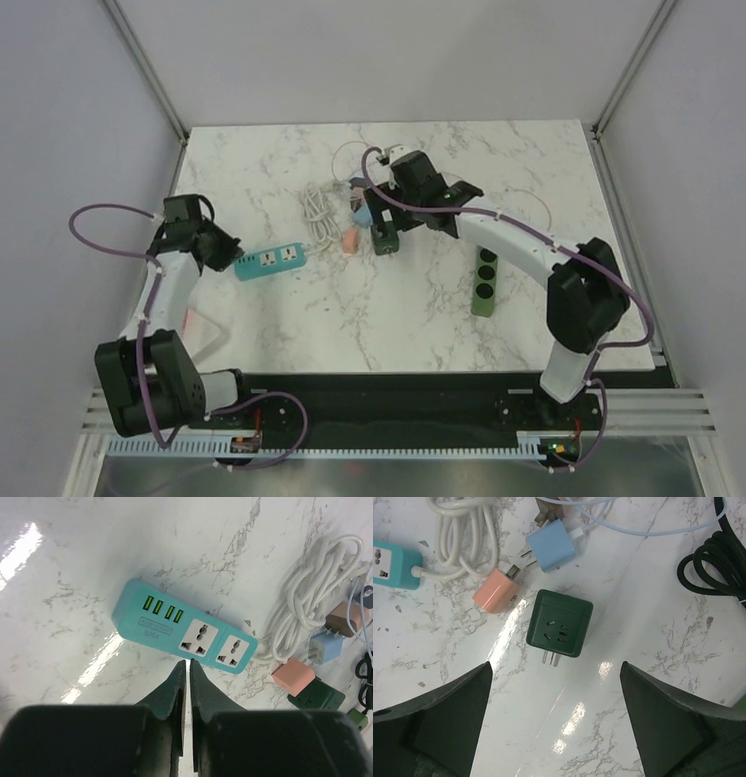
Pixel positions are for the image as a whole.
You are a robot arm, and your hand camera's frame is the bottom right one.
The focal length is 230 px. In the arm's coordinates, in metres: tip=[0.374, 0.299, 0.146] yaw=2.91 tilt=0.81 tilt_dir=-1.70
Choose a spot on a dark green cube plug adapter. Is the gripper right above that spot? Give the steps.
Dark green cube plug adapter: at (559, 622)
Where the gripper would land: (563, 654)
Error right in the image: about -0.003 m
Error up in the image: about 0.031 m
Image right, in the arm's axes = (cos(yaw), sin(yaw)) = (cos(2.91), sin(2.91)) = (-0.973, 0.230)
Image up, in the arm's axes = (-sin(yaw), cos(yaw)) = (-0.230, -0.973)
Move = error right * image right + error up * image up = -0.003 * (-0.973, 0.230) + 0.031 * (-0.230, -0.973) = (-0.004, -0.031) m
Goal = tip + move = (0.374, 0.299) + (-0.004, -0.031) = (0.370, 0.268) m
Length of the move = sqrt((-0.004)^2 + (-0.031)^2) = 0.031 m
Lined up (within 0.02 m)? 0.031 >= 0.02, so no
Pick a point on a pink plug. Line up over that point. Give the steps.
Pink plug: at (496, 590)
Where the gripper would land: (563, 654)
Error right in the image: about -0.071 m
Error up in the image: about 0.065 m
Image right, in the arm's axes = (cos(yaw), sin(yaw)) = (cos(2.91), sin(2.91)) = (-0.973, 0.230)
Image up, in the arm's axes = (-sin(yaw), cos(yaw)) = (-0.230, -0.973)
Move = error right * image right + error up * image up = -0.071 * (-0.973, 0.230) + 0.065 * (-0.230, -0.973) = (0.054, -0.080) m
Goal = tip + move = (0.374, 0.299) + (0.054, -0.080) = (0.428, 0.219) m
Length of the move = sqrt(0.054^2 + (-0.080)^2) = 0.097 m
Lined up before moving (within 0.02 m)? 0.097 >= 0.02, so no
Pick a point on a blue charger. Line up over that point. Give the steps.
Blue charger: at (554, 552)
Where the gripper would land: (563, 654)
Error right in the image: about -0.012 m
Error up in the image: about 0.106 m
Image right, in the arm's axes = (cos(yaw), sin(yaw)) = (cos(2.91), sin(2.91)) = (-0.973, 0.230)
Image up, in the arm's axes = (-sin(yaw), cos(yaw)) = (-0.230, -0.973)
Move = error right * image right + error up * image up = -0.012 * (-0.973, 0.230) + 0.106 * (-0.230, -0.973) = (-0.013, -0.106) m
Goal = tip + move = (0.374, 0.299) + (-0.013, -0.106) = (0.361, 0.193) m
Length of the move = sqrt((-0.013)^2 + (-0.106)^2) = 0.107 m
Lined up before moving (within 0.02 m)? 0.107 >= 0.02, so no
